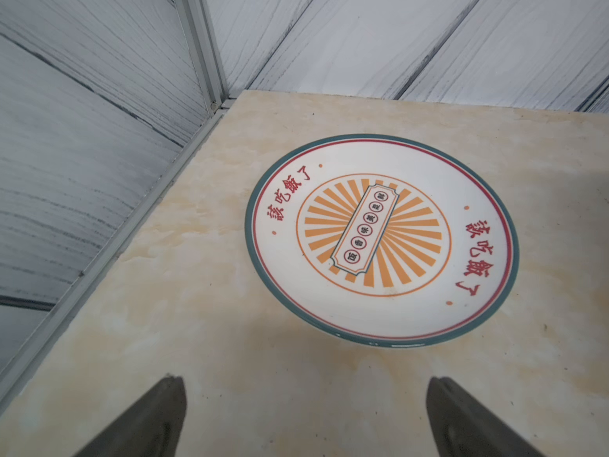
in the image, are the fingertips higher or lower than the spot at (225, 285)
The fingertips are lower in the image.
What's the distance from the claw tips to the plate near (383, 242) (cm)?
It's 12.9 cm.
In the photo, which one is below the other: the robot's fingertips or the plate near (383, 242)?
In the photo, the robot's fingertips are below the plate near (383, 242).
